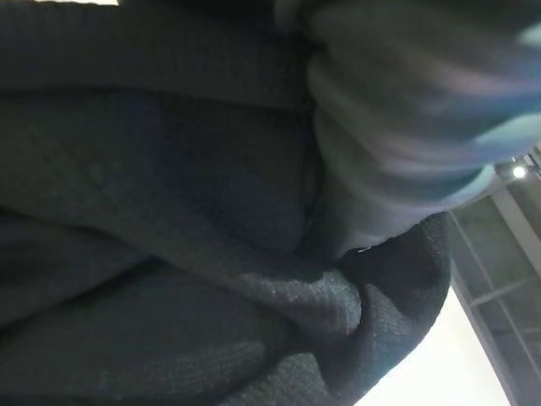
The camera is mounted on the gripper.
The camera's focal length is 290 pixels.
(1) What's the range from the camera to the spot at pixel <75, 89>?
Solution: Around 0.073 meters.
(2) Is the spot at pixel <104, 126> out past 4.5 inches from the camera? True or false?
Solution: False.
